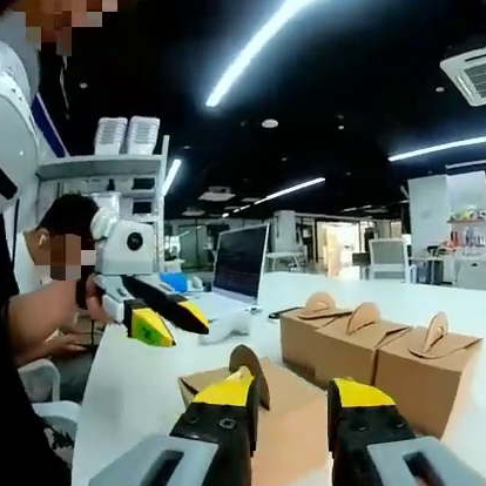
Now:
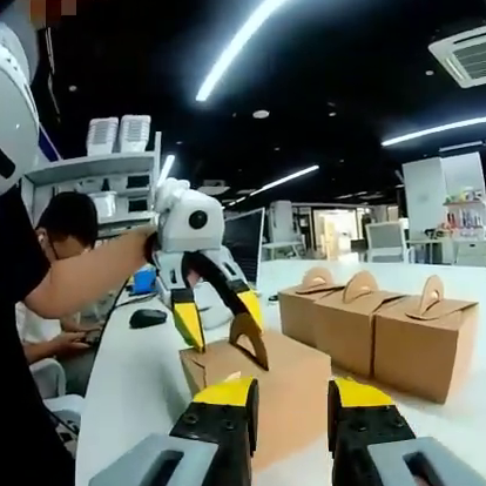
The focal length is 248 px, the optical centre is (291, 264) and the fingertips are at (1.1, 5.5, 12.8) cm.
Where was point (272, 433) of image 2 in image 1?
[269, 467]
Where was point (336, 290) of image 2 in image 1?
[339, 317]
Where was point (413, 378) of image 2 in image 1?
[413, 416]
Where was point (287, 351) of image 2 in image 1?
[286, 388]
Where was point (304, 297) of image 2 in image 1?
[306, 323]
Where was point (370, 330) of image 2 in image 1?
[372, 366]
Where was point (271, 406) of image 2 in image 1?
[270, 444]
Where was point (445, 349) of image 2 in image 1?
[446, 390]
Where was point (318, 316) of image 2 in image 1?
[320, 345]
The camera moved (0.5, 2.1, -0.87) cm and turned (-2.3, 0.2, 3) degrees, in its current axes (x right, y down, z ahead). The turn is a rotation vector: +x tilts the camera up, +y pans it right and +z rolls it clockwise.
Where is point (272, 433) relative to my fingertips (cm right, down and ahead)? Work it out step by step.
Same point in image 1: (269, 467)
Lens distortion: too large to triangulate
Depth by eye ≈ 14.6 cm
Right of the camera ≈ -1.3 cm
Down from the camera ≈ 12.0 cm
From the fingertips = (right, down, depth) - fingertips = (-1.3, 12.0, 14.6) - (1.1, 5.5, 12.8) = (-2.4, 6.5, 1.8) cm
Between the fingers? no
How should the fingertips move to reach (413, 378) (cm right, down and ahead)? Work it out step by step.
Same point in image 1: (413, 416)
Lens distortion: too large to triangulate
Depth by eye ≈ 21.2 cm
Right of the camera ≈ 12.4 cm
Down from the camera ≈ 11.7 cm
From the fingertips = (right, down, depth) - fingertips = (12.4, 11.7, 21.2) - (1.1, 5.5, 12.8) = (11.3, 6.2, 8.4) cm
Between the fingers? no
